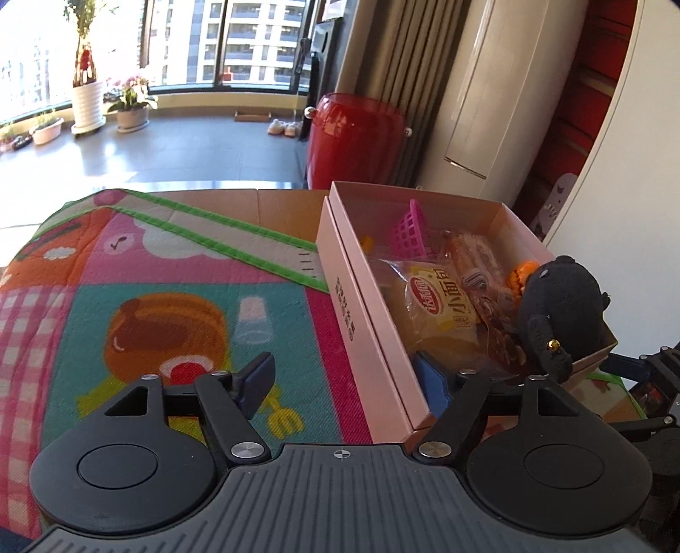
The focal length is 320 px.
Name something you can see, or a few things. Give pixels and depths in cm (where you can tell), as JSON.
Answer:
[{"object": "pink toy basket", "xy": [410, 232], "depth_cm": 25.5}, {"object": "red drum stool", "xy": [357, 136], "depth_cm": 76.3}, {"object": "black plush toy", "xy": [561, 306], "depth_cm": 18.0}, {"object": "yellow bread packet", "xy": [438, 298]}, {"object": "colourful play mat", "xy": [170, 277], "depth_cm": 22.3}, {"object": "pink cardboard box", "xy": [361, 323], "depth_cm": 18.4}]

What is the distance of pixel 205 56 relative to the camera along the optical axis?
1.947 m

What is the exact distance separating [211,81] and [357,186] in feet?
8.804

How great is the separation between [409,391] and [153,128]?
2.493 m

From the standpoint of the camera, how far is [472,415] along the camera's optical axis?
7.4 cm

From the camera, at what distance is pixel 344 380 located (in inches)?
7.66

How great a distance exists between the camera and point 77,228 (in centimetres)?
23.4

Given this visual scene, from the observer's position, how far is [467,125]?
75.9 centimetres

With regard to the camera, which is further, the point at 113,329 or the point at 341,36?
the point at 341,36

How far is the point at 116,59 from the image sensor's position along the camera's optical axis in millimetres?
1581

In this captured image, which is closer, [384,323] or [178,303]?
[384,323]

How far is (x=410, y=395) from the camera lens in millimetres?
126

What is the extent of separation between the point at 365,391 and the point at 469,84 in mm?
860

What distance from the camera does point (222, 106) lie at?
2.181 m

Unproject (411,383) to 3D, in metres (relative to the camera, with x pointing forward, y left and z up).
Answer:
(0.127, -0.029, -0.043)

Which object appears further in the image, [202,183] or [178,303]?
[202,183]

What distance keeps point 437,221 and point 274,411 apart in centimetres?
22.3

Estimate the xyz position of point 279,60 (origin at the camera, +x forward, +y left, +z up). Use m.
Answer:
(2.148, 0.515, 1.825)
